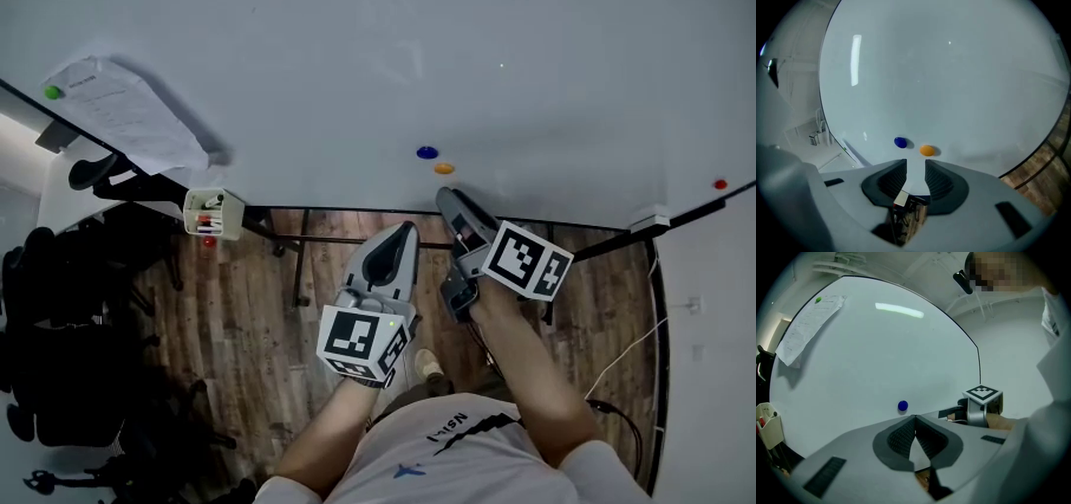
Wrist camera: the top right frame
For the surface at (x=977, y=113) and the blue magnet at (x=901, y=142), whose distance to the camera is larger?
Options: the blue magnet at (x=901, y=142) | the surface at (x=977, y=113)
the blue magnet at (x=901, y=142)
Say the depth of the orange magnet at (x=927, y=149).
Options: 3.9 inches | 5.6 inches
5.6 inches
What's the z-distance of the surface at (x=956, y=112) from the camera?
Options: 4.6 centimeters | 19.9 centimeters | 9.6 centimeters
9.6 centimeters
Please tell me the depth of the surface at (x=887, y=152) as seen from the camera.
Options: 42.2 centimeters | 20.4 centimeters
20.4 centimeters
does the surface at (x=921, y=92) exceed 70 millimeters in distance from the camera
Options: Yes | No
Yes
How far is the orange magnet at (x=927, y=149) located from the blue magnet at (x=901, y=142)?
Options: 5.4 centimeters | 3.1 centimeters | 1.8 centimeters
5.4 centimeters
